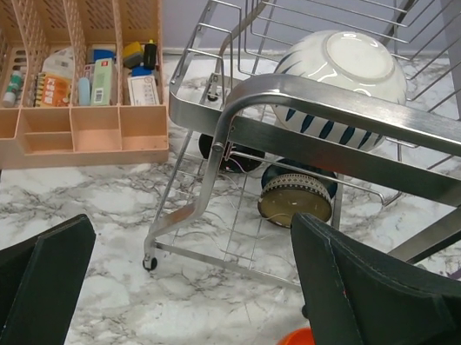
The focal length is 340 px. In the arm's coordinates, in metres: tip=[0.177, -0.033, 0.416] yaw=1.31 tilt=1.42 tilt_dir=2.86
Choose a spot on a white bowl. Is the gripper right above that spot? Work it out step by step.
White bowl: pixel (349, 60)
Spot straight below the gripper: (173, 335)
Gap right in the image: about 0.114 m
Gap up in the image: about 0.139 m
Image right, in the arm's axes = (cos(yaw), sin(yaw)) = (cos(1.31), sin(1.31)) = (0.258, 0.966)
Image up, in the arm's axes = (-sin(yaw), cos(yaw)) = (-0.966, 0.258)
Move = gap right * image right + gap up * image up = 0.114 * (0.258, 0.966) + 0.139 * (-0.966, 0.258) = (-0.105, 0.146) m
Target = tip + move = (0.177, -0.033) + (-0.105, 0.146) = (0.072, 0.113) m
Length of the move = sqrt((-0.105)^2 + 0.146^2) = 0.180 m
Lined up (within 0.02 m)? 0.180 >= 0.02, so no
